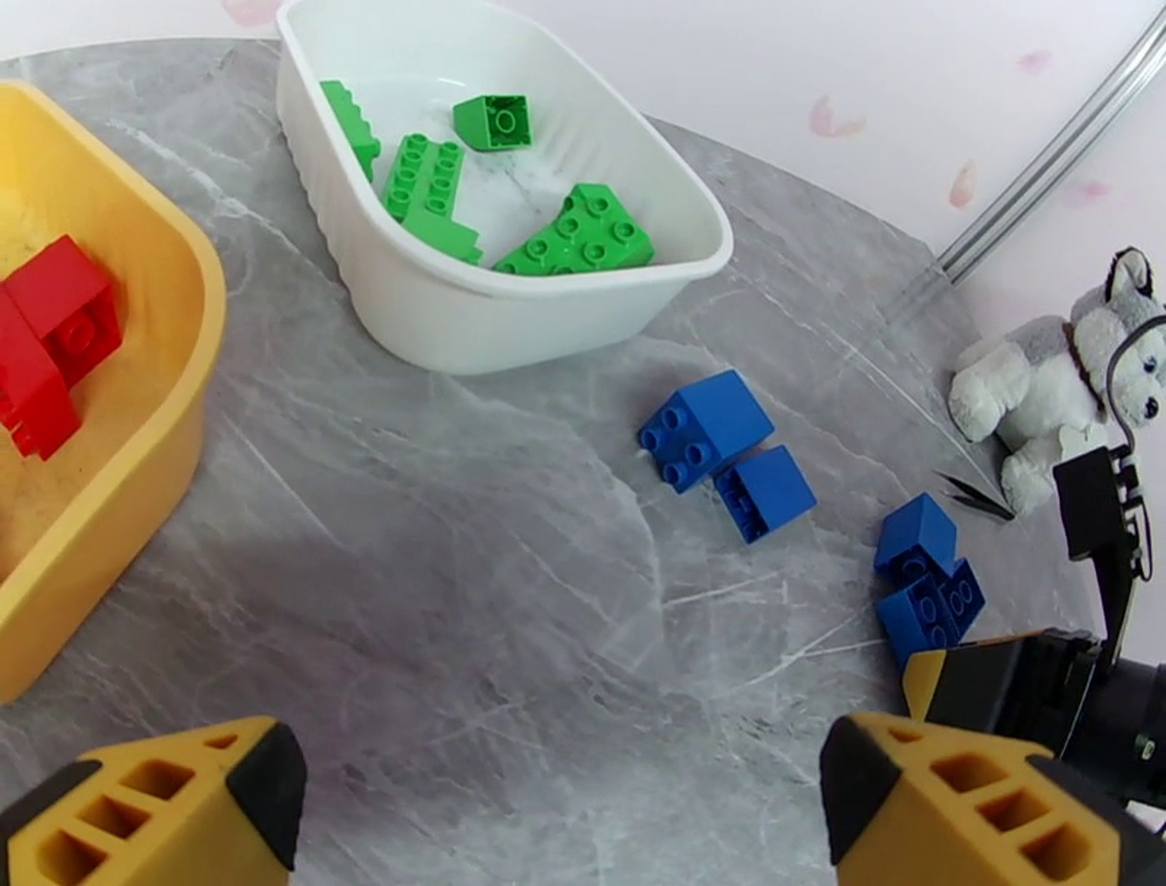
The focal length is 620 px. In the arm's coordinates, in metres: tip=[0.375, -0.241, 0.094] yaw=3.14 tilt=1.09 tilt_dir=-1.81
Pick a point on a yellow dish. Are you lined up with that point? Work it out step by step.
Yellow dish: at (82, 509)
Spot straight below the gripper: (449, 772)
Gap right in the picture ≈ -0.098 m
Gap up in the picture ≈ 0.033 m
Picture right, in the arm's axes = (cos(yaw), sin(yaw)) = (cos(3.14), sin(3.14)) = (-1.000, 0.002)
Picture up, in the arm's axes = (-sin(yaw), cos(yaw)) = (-0.002, -1.000)
Move = gap right × picture right + gap up × picture up = -0.098 × (-1.000, 0.002) + 0.033 × (-0.002, -1.000) = (0.098, -0.033) m
New position = tip + move = (0.375, -0.241) + (0.098, -0.033) = (0.473, -0.274) m
Distance to move = √(0.098² + (-0.033)²) = 0.103 m
Lined up (within 0.02 m)? 0.103 ≥ 0.02, so no
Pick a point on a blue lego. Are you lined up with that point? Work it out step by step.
Blue lego: at (767, 493)
Spot straight below the gripper: (449, 772)
Gap right in the picture ≈ 0.121 m
Gap up in the picture ≈ 0.110 m
Picture right, in the arm's axes = (cos(yaw), sin(yaw)) = (cos(3.14), sin(3.14)) = (-1.000, 0.002)
Picture up, in the arm's axes = (-sin(yaw), cos(yaw)) = (-0.002, -1.000)
Move = gap right × picture right + gap up × picture up = 0.121 × (-1.000, 0.002) + 0.110 × (-0.002, -1.000) = (-0.121, -0.110) m
New position = tip + move = (0.375, -0.241) + (-0.121, -0.110) = (0.254, -0.351) m
Distance to move = √((-0.121)² + (-0.110)²) = 0.164 m
Lined up (within 0.02 m)? 0.164 ≥ 0.02, so no
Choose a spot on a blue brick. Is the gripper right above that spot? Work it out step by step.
Blue brick: at (710, 423)
Spot straight below the gripper: (449, 772)
Gap right in the picture ≈ 0.082 m
Gap up in the picture ≈ 0.124 m
Picture right, in the arm's axes = (cos(yaw), sin(yaw)) = (cos(3.14), sin(3.14)) = (-1.000, 0.002)
Picture up, in the arm's axes = (-sin(yaw), cos(yaw)) = (-0.002, -1.000)
Move = gap right × picture right + gap up × picture up = 0.082 × (-1.000, 0.002) + 0.124 × (-0.002, -1.000) = (-0.082, -0.124) m
New position = tip + move = (0.375, -0.241) + (-0.082, -0.124) = (0.293, -0.365) m
Distance to move = √((-0.082)² + (-0.124)²) = 0.149 m
Lined up (within 0.02 m)? 0.149 ≥ 0.02, so no
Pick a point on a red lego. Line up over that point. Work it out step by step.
Red lego: at (63, 293)
Spot straight below the gripper: (449, 772)
Gap right in the picture ≈ -0.153 m
Gap up in the picture ≈ 0.110 m
Picture right, in the arm's axes = (cos(yaw), sin(yaw)) = (cos(3.14), sin(3.14)) = (-1.000, 0.002)
Picture up, in the arm's axes = (-sin(yaw), cos(yaw)) = (-0.002, -1.000)
Move = gap right × picture right + gap up × picture up = -0.153 × (-1.000, 0.002) + 0.110 × (-0.002, -1.000) = (0.153, -0.110) m
New position = tip + move = (0.375, -0.241) + (0.153, -0.110) = (0.528, -0.351) m
Distance to move = √(0.153² + (-0.110)²) = 0.188 m
Lined up already (within 0.02 m)? 0.188 ≥ 0.02, so no
